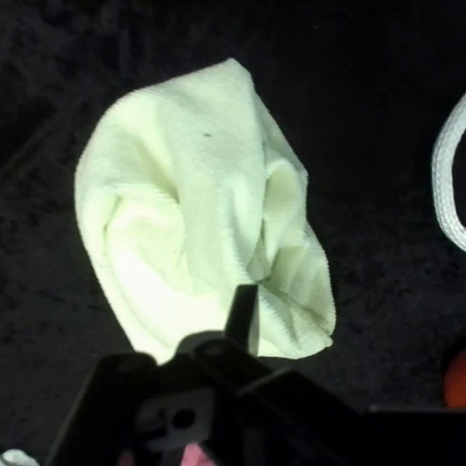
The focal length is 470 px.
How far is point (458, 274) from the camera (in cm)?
35.9
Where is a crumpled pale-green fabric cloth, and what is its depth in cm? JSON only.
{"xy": [205, 208], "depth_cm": 26.8}
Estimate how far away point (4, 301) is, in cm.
34.7
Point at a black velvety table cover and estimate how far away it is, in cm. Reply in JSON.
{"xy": [380, 161], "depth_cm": 32.8}
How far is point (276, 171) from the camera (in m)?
0.28
